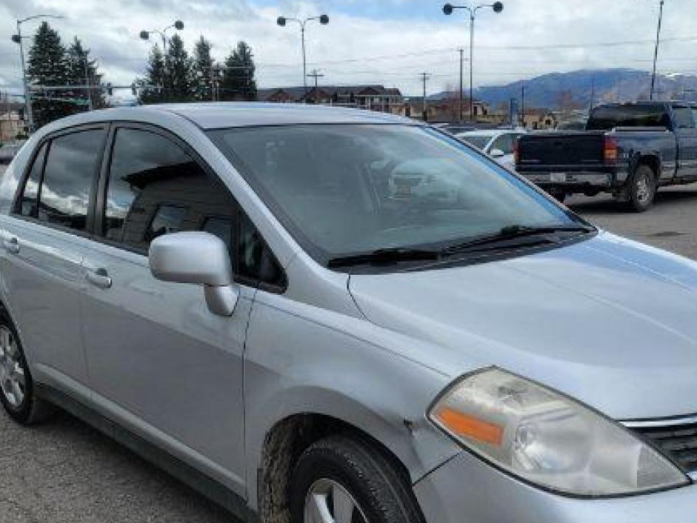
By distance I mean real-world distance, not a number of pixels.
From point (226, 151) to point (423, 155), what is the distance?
1.00 metres

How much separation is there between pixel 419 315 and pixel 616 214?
1290cm

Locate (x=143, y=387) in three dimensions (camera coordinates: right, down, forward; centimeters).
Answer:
(-82, 51, 324)

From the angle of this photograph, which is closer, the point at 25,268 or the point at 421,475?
the point at 421,475

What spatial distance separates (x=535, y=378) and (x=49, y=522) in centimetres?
238

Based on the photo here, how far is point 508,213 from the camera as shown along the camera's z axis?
3325 millimetres

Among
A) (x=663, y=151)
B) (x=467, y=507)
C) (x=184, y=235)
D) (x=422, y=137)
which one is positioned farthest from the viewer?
(x=663, y=151)

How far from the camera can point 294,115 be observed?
344 centimetres

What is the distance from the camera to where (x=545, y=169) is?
1407cm

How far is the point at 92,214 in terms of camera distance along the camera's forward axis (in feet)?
12.1

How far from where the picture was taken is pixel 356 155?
332 centimetres

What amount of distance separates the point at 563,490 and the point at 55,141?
3.39 metres

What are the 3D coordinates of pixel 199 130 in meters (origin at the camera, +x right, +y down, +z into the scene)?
(-0.57, -0.51, 3.16)

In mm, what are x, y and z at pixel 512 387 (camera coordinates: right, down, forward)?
(415, 317, 2002)

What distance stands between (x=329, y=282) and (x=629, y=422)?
38.5 inches

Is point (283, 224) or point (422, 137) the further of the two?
point (422, 137)

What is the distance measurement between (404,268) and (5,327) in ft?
9.46

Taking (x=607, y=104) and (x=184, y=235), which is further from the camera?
(x=607, y=104)

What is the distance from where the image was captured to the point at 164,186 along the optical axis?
3.26 m

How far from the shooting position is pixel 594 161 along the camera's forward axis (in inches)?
536

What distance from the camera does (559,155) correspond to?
13.9m

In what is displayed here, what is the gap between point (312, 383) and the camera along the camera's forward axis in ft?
7.72

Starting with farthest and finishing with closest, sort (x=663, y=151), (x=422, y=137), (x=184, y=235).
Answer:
(x=663, y=151)
(x=422, y=137)
(x=184, y=235)
